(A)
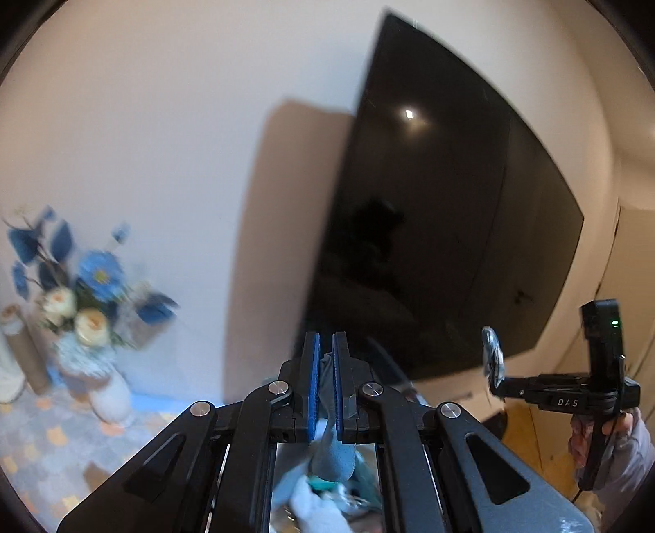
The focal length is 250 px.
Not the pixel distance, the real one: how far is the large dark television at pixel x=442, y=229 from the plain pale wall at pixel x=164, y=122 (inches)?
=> about 16.1 in
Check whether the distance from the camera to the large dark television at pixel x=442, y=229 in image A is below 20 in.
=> yes
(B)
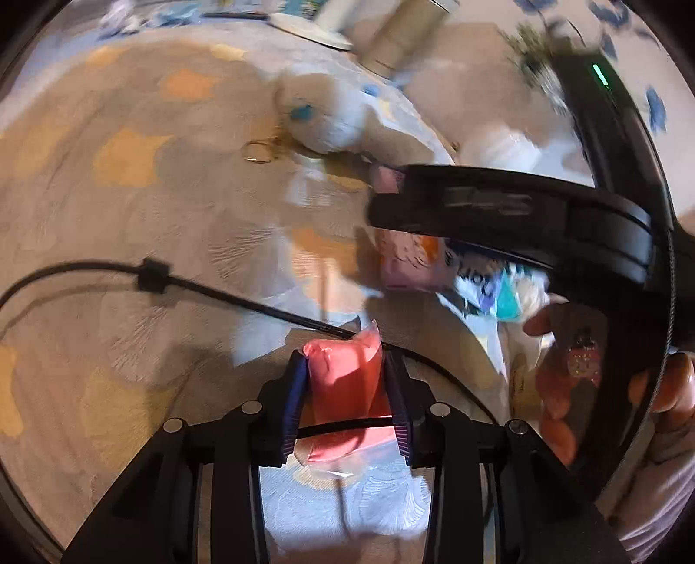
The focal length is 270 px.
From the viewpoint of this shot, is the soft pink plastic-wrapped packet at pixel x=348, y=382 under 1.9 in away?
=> no
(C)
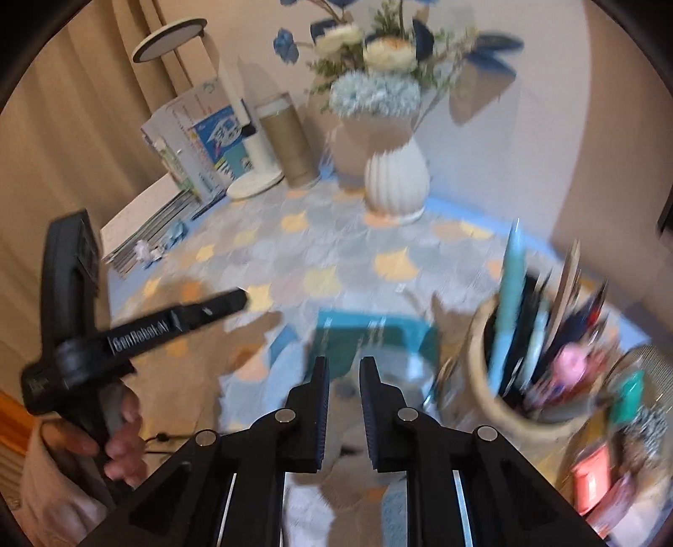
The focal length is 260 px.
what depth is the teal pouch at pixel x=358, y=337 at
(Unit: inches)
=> about 10.6 in
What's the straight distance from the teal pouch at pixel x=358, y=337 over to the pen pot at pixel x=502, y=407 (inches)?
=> about 7.0 in
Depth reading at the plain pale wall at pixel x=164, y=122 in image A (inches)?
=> about 9.2 in
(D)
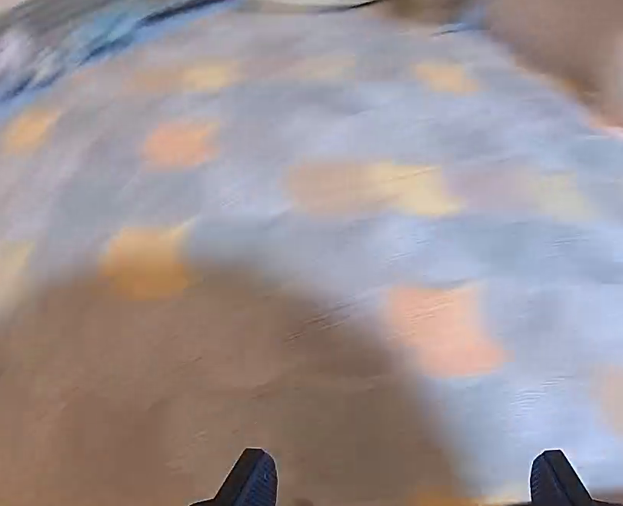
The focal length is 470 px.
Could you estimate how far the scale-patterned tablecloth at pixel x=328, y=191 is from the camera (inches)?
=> about 9.3 in
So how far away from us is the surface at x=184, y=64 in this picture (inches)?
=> about 14.0 in
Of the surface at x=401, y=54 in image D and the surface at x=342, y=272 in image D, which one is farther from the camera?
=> the surface at x=401, y=54 in image D
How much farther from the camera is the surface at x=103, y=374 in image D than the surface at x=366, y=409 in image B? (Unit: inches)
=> 2.6 in
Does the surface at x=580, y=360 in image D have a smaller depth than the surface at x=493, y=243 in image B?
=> no
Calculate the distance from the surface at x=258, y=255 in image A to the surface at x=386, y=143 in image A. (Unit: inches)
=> about 9.1 in
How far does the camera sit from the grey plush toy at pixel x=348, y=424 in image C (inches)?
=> about 8.6 in
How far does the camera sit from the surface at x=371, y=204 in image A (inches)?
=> about 10.9 in
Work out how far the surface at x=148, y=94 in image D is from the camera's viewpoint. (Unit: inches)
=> about 12.7 in
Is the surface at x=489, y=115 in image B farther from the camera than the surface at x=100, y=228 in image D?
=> yes
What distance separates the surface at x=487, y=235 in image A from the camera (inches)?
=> about 14.3 in
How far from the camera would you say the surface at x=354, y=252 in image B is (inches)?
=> about 6.5 in
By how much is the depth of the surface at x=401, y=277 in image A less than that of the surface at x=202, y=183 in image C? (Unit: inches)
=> 8.4 in
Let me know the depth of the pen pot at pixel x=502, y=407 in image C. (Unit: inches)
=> about 4.1 in
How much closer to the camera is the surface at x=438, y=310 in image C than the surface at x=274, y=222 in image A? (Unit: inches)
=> 3.3 in
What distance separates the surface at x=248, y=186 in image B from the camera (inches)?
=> about 5.7 in
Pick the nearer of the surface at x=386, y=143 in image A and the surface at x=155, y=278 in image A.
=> the surface at x=386, y=143 in image A
